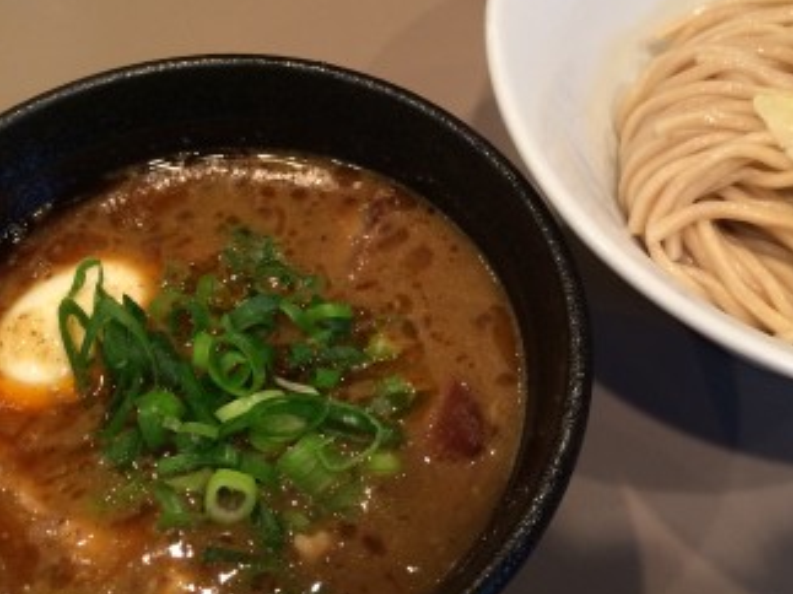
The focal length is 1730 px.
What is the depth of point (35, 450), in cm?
37.0
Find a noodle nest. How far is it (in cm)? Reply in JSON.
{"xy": [742, 168], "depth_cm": 42.3}
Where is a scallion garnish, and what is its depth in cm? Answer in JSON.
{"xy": [239, 391], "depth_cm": 36.6}
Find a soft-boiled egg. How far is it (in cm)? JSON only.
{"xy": [40, 339], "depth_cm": 38.2}
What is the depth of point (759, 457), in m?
0.41
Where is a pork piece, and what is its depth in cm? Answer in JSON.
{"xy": [460, 425], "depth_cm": 37.5}
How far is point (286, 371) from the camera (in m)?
0.38
